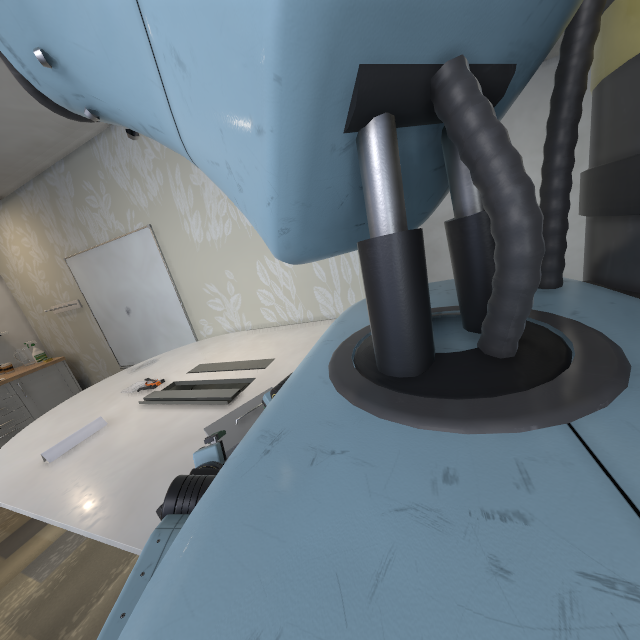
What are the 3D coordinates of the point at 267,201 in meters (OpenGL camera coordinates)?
(-0.020, 0.045, -0.096)

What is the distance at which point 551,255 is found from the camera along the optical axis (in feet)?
0.445

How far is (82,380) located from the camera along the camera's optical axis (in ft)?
10.732

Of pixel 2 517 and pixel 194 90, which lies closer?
pixel 194 90

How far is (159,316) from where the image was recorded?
7.802ft

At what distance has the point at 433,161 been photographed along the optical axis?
0.105 meters

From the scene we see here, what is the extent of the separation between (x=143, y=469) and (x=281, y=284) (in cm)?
132.5

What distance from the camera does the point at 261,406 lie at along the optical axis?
0.816 meters

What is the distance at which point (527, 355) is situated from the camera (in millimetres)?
82

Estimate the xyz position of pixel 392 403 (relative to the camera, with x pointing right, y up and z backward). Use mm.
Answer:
(23, -26, -79)

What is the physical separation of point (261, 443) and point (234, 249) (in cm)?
199.5

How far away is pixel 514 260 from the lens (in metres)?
0.068

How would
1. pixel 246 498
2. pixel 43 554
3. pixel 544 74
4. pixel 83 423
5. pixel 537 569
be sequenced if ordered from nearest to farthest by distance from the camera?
pixel 537 569 < pixel 246 498 < pixel 83 423 < pixel 43 554 < pixel 544 74

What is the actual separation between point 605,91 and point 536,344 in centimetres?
14.4

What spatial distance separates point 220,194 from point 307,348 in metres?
1.264

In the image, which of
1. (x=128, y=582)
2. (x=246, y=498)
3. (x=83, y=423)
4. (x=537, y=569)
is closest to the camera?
(x=537, y=569)

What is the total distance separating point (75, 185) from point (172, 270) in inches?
43.80

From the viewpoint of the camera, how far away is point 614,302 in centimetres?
10.9

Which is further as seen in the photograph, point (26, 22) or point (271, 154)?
point (26, 22)

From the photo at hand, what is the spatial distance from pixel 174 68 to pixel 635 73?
193 mm

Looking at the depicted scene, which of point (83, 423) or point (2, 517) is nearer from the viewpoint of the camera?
point (83, 423)

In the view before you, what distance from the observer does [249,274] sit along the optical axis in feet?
6.310

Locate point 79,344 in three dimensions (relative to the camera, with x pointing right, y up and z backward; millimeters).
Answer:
(-2848, -290, -3002)
